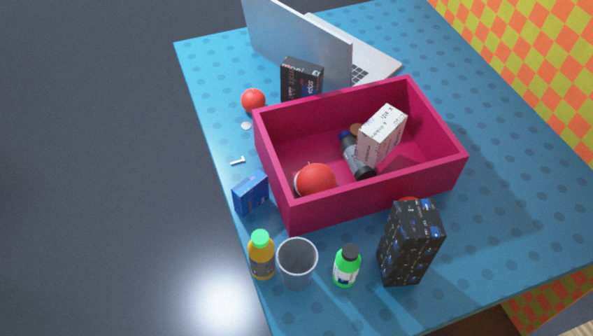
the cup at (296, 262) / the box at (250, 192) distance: 16.4 centimeters
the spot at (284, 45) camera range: 112.2 centimeters
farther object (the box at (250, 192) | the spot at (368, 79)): The spot at (368, 79)
